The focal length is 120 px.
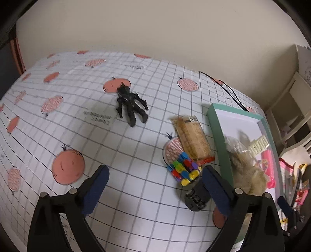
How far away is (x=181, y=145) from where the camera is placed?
8.22 inches

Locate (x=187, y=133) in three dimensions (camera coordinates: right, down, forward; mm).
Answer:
(55, 0, 196)

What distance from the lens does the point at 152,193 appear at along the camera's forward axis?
15.9cm

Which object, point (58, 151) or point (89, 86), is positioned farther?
point (89, 86)

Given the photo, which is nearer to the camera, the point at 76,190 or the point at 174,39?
the point at 76,190

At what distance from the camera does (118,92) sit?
230 millimetres

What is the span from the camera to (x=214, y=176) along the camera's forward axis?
0.084m

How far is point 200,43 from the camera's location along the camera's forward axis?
31.6 cm

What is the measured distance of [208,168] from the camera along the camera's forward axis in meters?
0.095

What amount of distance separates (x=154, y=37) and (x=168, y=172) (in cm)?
44.8

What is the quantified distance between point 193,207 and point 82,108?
270 millimetres

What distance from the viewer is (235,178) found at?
16.3 centimetres

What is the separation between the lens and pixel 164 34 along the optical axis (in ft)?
1.058

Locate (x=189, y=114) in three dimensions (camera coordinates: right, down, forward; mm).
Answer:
(75, -41, 252)

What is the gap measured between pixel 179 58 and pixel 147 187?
0.445m

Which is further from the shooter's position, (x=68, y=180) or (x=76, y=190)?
(x=68, y=180)

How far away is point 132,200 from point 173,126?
151 mm
